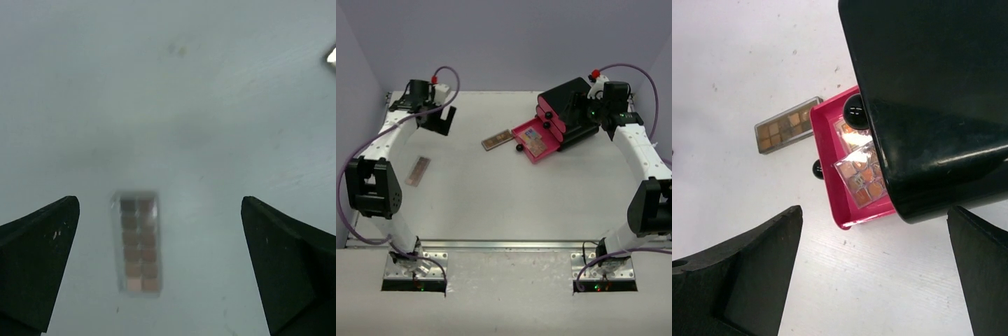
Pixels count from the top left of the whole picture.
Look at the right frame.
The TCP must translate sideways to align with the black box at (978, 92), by 6.5 centimetres right.
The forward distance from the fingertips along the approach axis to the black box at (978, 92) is 6.5 centimetres.
